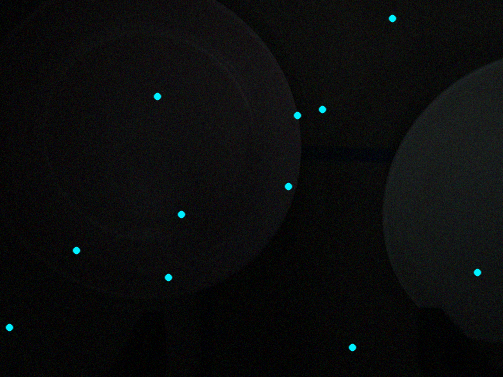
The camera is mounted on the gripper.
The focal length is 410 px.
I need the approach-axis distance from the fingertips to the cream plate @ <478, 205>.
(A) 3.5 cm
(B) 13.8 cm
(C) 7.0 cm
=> B
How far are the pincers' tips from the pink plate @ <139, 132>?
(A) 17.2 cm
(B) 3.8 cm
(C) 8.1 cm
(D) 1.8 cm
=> A
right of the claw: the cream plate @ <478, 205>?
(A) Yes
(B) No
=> A
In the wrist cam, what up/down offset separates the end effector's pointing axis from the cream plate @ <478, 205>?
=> 1.7 cm up
